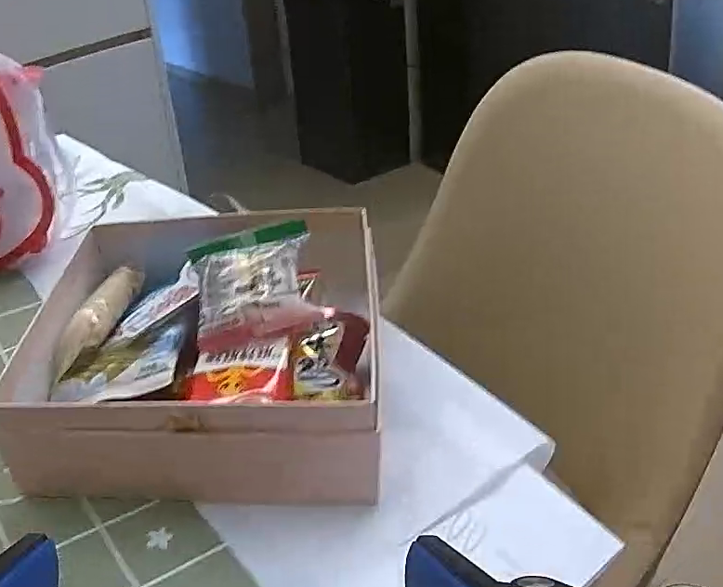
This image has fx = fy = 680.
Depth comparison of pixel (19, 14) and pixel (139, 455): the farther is pixel (19, 14).
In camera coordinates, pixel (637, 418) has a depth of 611 millimeters.
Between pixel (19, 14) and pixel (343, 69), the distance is 1238 millimeters.
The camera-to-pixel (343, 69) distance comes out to 2322 millimeters.
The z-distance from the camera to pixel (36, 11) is 1307 millimeters.
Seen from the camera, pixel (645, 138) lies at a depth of 608 millimeters.
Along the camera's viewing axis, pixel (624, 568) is 574 millimeters out.
